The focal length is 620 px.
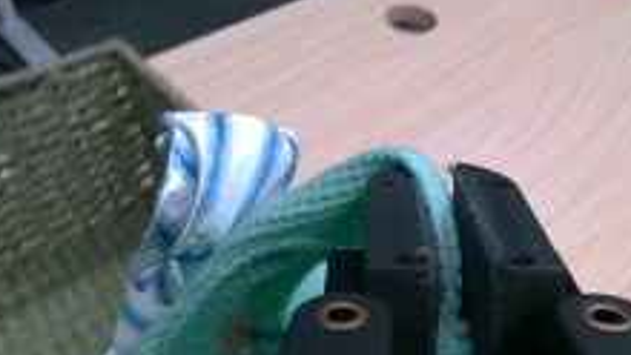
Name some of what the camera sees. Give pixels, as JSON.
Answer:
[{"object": "blue-and-white striped cloth", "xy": [205, 190]}]

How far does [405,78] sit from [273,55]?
0.111 metres

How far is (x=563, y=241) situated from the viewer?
1.288 feet

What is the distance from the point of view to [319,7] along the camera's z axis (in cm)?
57.7

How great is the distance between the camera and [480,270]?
84mm

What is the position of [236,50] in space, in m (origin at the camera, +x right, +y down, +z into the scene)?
(-0.063, -0.105, 0.523)

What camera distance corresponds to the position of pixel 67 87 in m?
0.322

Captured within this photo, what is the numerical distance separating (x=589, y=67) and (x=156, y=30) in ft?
4.507

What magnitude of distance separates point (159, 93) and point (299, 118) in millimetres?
166

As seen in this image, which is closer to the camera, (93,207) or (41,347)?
(41,347)

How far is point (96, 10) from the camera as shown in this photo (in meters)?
1.753

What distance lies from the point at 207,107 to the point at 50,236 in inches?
5.94

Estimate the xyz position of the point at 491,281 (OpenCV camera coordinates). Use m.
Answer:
(0.023, 0.014, 0.079)

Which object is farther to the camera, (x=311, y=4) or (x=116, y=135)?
(x=311, y=4)

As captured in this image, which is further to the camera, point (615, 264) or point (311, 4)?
point (311, 4)

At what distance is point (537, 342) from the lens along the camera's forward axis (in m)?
0.077

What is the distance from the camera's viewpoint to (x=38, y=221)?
360 millimetres

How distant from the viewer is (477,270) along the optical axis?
3.39 inches
